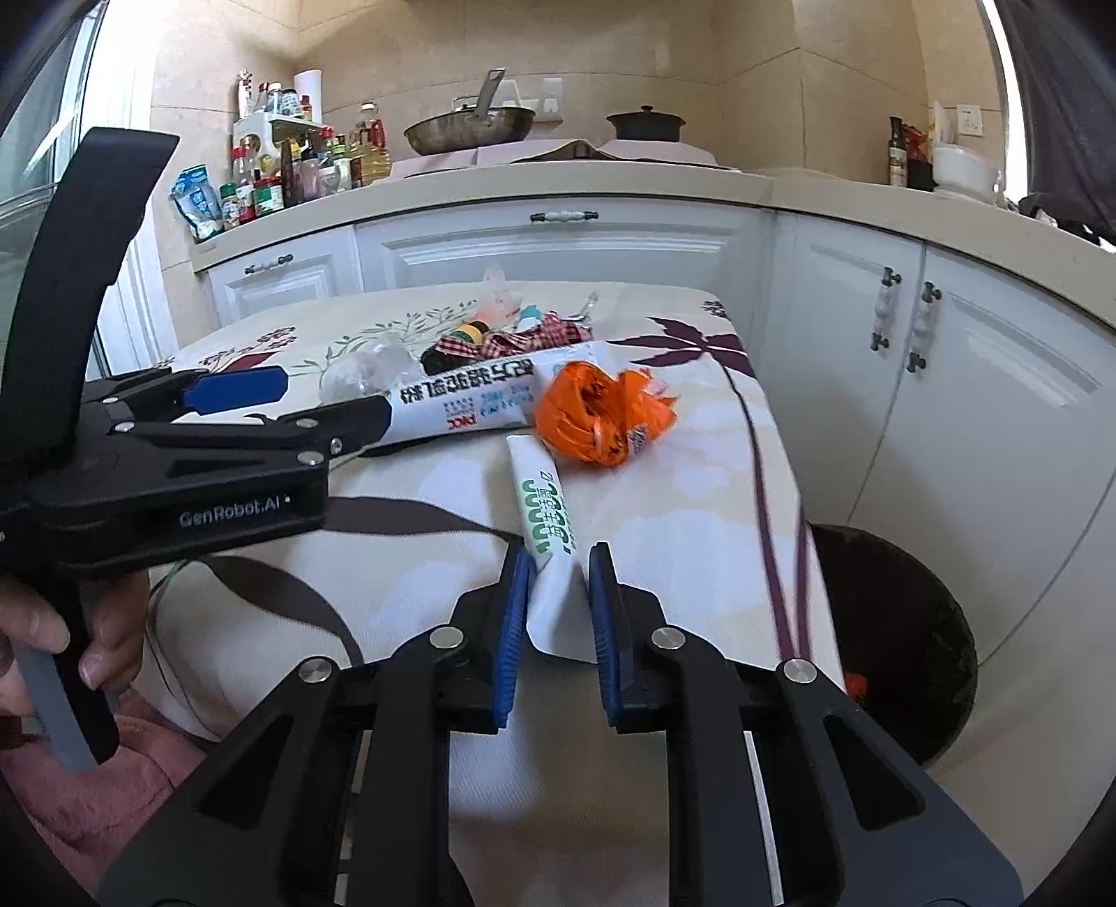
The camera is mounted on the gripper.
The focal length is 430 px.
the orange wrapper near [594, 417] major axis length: 0.055 metres
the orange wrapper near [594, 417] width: 0.033 metres
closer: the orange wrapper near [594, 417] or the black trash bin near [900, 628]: the orange wrapper
